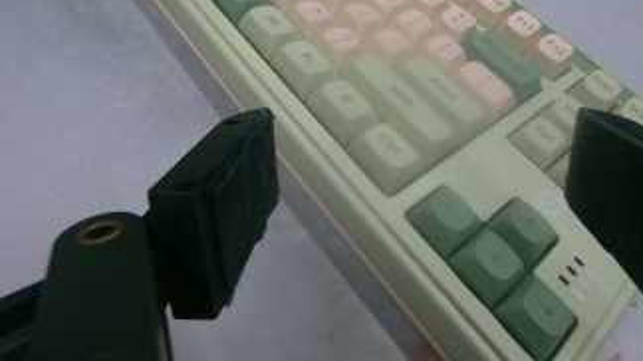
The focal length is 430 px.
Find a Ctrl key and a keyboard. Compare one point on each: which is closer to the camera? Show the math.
Ctrl key: pixel (382, 151), depth ≈ 14.2 cm
Keyboard: pixel (425, 88), depth ≈ 16.7 cm
Depths: 14.2 < 16.7
Closer to the camera: Ctrl key
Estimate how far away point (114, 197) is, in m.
0.136
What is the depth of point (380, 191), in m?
0.140
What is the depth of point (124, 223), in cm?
6.6
